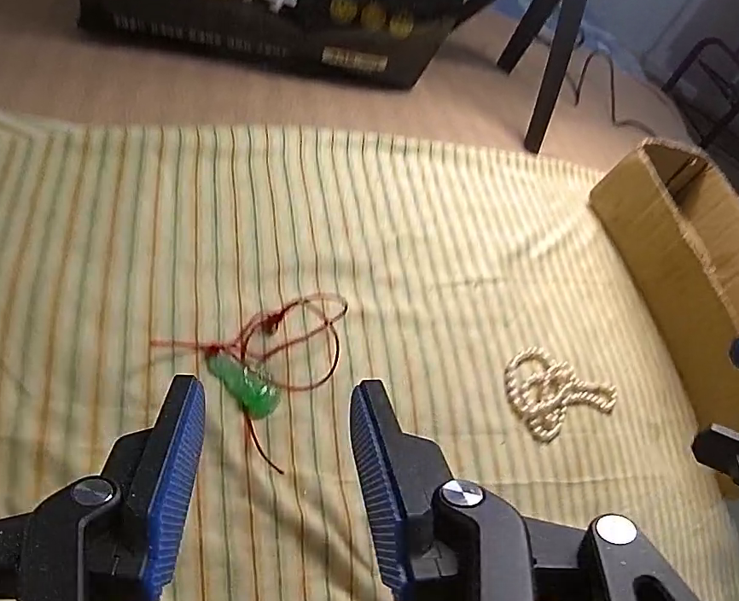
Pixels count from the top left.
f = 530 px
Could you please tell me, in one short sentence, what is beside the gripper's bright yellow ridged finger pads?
The gripper's ridged finger pads are blue, not yellow.
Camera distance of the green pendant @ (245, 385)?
7.7 inches.
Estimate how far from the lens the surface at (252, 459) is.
7.2 inches.
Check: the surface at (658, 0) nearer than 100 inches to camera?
Yep.
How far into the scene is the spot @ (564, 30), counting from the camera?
13.4 inches.
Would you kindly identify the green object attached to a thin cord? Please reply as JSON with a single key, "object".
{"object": "pendant"}
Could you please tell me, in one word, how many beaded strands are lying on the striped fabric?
One
